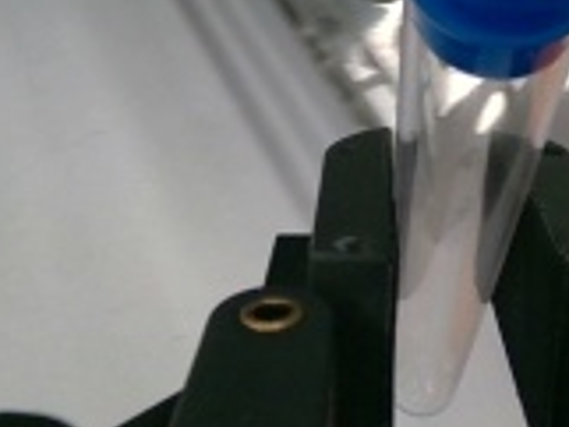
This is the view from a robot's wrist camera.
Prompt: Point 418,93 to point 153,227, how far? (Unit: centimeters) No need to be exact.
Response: 21 centimeters

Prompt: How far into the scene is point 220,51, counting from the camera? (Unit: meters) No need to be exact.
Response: 0.28 meters

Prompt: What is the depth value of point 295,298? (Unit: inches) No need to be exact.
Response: 3 inches

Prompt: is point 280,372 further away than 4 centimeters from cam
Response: Yes

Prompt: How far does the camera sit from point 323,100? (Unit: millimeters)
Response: 267 millimeters

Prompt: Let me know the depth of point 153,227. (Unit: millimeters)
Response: 258 millimeters

